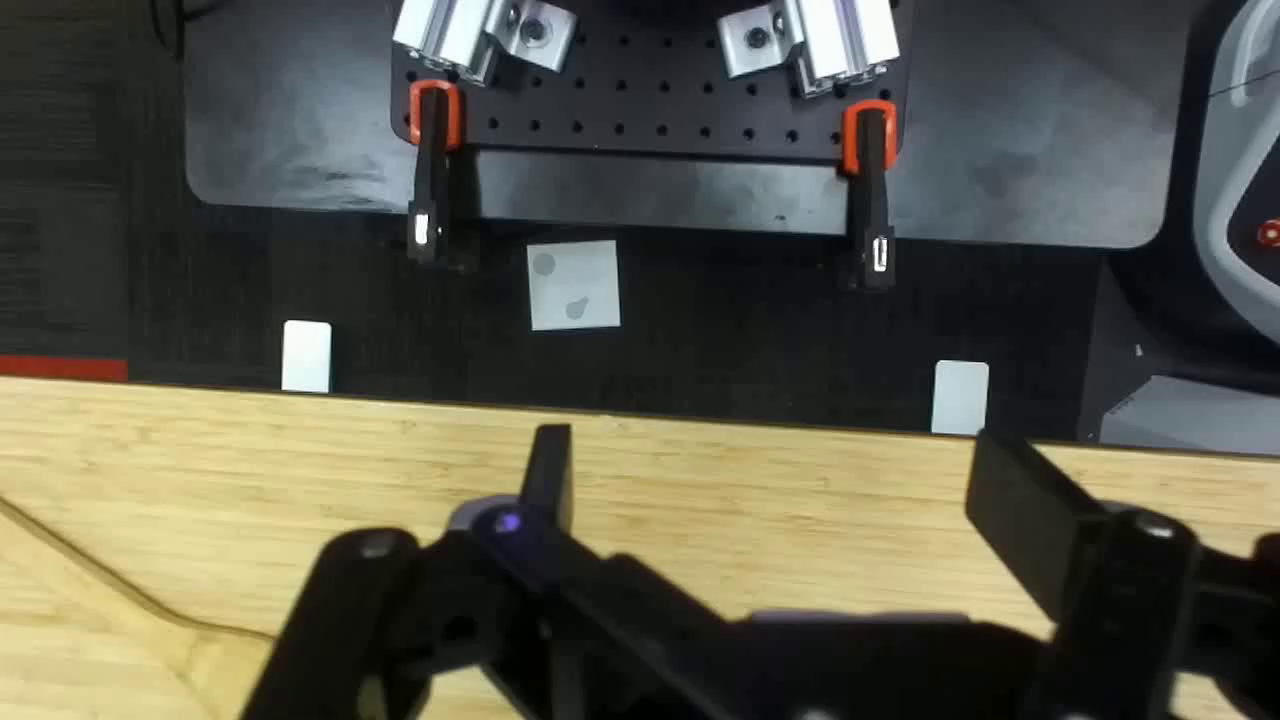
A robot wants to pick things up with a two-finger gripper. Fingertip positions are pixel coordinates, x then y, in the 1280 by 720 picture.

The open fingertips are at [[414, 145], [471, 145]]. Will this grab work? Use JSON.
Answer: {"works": true}

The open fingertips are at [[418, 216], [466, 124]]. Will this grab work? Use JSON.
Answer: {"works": false, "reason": "finger_hits_object"}

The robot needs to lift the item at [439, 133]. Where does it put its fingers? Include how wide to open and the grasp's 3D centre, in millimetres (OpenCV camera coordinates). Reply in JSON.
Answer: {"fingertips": [[409, 173], [470, 176]], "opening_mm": 38, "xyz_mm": [-121, -114, 444]}

